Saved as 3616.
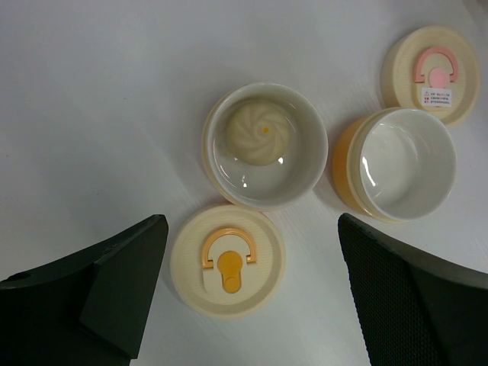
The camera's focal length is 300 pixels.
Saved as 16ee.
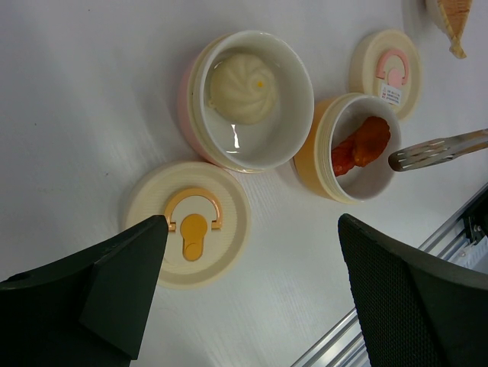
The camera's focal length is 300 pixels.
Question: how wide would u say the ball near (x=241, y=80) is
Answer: 6cm

